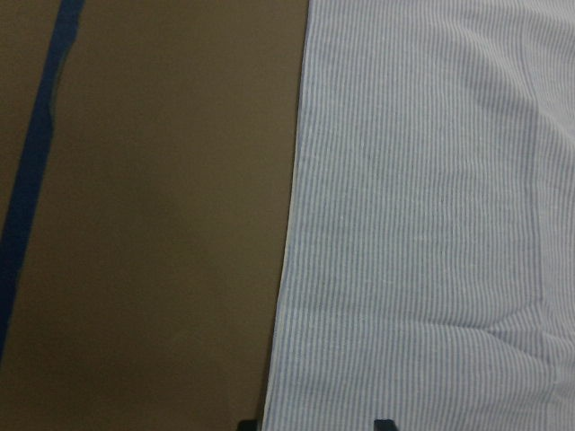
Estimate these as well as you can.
estimated depth of pixel (58,13) (inches) ... 7.5
line length pixel (8,123) to pixel (425,312) (inches) ... 7.9
sensor-to-pixel (307,228) distance (inches) ... 7.6
d(pixel (320,99), pixel (443,96)) (inches) ... 2.8
nearer item, pixel (443,96) vs pixel (425,312) ... pixel (425,312)
how much farther pixel (522,137) is than pixel (8,123) (inches) ... 2.3
pixel (320,99) camera range (inches) ... 8.3
true distance pixel (58,13) to pixel (307,228) (inches) ... 5.9
